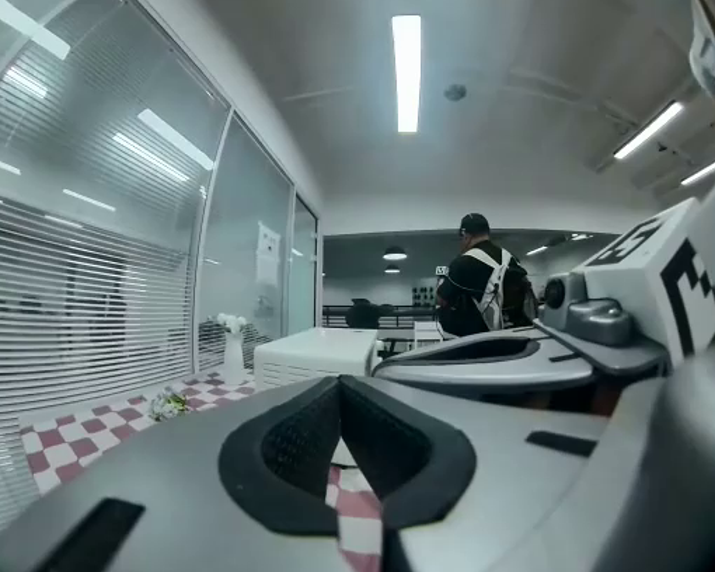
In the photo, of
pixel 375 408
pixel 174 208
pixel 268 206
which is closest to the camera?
pixel 375 408

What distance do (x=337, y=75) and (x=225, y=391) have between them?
8.808 ft

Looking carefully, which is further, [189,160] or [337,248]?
[337,248]

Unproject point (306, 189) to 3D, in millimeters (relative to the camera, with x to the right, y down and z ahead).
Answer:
(-597, -1146, 2314)

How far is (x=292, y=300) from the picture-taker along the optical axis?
2043 millimetres

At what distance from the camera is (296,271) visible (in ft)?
7.043

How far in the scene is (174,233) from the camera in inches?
28.48

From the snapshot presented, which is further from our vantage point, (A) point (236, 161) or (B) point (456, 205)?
(B) point (456, 205)

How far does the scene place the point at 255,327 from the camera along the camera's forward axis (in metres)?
1.404

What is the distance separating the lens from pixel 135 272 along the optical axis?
21.67 inches

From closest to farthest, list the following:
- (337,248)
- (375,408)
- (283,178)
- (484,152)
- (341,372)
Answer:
(375,408)
(341,372)
(283,178)
(484,152)
(337,248)

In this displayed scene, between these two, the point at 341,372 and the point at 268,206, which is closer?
the point at 341,372

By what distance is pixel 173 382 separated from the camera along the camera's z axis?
672 mm

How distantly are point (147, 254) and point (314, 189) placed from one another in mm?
2341

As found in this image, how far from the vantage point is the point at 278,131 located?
62.17 inches

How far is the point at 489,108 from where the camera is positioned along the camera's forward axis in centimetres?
184.9

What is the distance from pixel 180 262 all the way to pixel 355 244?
411.5 centimetres

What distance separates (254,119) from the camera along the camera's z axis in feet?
3.961

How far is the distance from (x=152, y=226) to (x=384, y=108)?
2506 millimetres

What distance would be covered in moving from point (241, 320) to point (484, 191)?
10.563 feet

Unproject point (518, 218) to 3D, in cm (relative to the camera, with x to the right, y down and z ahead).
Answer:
(223.4, -88.6, 250.8)

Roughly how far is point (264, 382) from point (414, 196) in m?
2.927

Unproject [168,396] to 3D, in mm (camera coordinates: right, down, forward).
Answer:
(-547, 346, 456)
